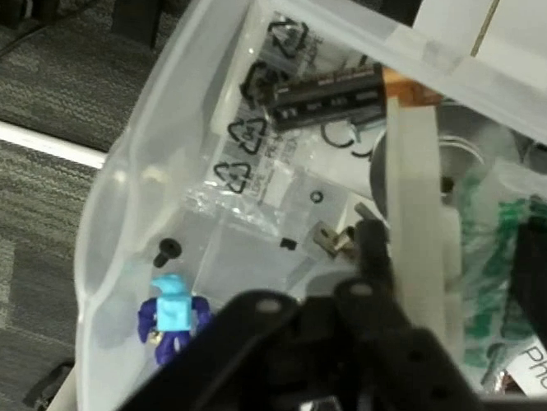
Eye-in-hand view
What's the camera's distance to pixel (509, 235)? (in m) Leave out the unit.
0.157
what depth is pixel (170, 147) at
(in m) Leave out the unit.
0.170
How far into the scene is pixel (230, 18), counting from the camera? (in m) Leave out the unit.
0.153
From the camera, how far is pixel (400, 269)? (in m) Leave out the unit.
0.144
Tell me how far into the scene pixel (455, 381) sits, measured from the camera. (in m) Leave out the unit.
0.087
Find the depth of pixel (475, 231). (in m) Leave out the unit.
0.159
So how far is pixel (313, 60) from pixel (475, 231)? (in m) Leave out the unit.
0.066
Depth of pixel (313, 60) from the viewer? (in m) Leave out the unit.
0.171
